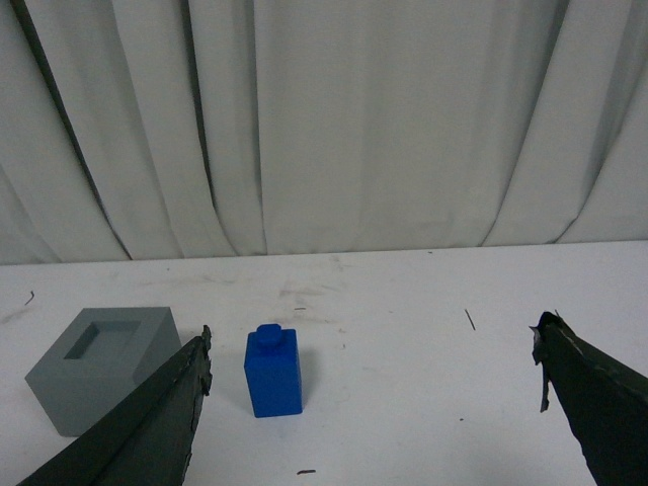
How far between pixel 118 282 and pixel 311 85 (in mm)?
387

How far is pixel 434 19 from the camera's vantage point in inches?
16.81

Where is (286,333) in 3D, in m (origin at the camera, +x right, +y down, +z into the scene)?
(-0.035, 0.078, 0.365)

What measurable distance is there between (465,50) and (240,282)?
0.405 meters

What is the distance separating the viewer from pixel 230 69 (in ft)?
1.469

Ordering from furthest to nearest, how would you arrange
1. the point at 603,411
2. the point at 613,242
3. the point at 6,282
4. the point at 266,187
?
1. the point at 613,242
2. the point at 6,282
3. the point at 266,187
4. the point at 603,411

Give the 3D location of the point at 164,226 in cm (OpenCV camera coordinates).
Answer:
(-23.3, -3.1, 58.4)

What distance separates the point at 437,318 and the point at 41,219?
0.562m

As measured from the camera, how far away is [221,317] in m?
0.509

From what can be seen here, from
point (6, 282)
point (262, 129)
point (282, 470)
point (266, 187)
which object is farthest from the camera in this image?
point (6, 282)

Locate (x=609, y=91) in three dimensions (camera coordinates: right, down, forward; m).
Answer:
(0.347, -0.191, 0.487)

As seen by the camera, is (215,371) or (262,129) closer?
(215,371)

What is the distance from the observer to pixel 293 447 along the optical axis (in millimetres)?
351

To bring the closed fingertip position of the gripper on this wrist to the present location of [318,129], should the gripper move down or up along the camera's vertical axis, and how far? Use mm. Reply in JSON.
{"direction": "up", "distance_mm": 168}

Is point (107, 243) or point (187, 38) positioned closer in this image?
point (187, 38)

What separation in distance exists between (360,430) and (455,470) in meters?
0.084

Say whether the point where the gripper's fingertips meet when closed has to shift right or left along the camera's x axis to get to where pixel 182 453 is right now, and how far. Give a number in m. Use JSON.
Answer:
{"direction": "left", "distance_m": 0.038}

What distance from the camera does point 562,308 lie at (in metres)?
0.504

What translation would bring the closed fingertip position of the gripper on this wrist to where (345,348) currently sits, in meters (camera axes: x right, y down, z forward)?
(0.016, 0.091, 0.353)

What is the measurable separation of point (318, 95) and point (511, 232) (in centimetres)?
35.9

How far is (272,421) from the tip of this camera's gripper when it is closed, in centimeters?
31.2

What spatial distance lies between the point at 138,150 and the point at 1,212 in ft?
0.808

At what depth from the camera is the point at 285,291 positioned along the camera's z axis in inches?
21.70

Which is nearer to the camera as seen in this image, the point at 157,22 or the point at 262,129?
the point at 157,22

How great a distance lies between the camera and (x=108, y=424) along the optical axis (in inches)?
2.77

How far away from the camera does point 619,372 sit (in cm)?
7.8

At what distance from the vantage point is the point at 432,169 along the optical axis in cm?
53.3
